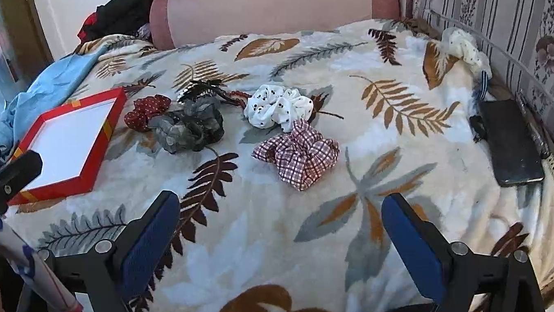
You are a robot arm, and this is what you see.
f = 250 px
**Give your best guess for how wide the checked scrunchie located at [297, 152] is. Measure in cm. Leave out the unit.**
6.3

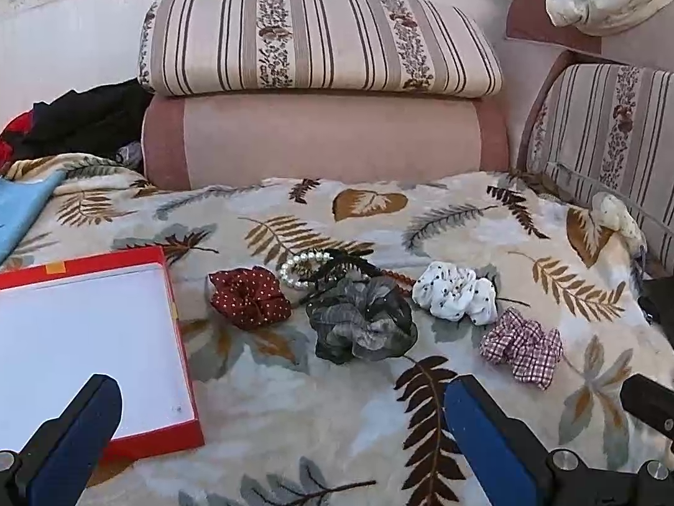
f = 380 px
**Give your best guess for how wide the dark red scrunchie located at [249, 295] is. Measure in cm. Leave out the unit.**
7.0

